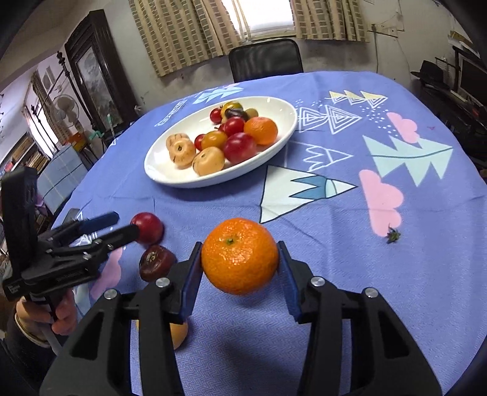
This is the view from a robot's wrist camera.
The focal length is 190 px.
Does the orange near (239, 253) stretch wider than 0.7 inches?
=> Yes
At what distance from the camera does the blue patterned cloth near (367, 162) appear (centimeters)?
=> Looks like 19.0 centimeters.
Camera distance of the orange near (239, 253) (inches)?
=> Depth: 3.6 inches.
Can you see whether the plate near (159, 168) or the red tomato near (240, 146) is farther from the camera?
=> The plate lies farther out.
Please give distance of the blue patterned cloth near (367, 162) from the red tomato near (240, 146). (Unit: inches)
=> Best guess: 6.3 inches.
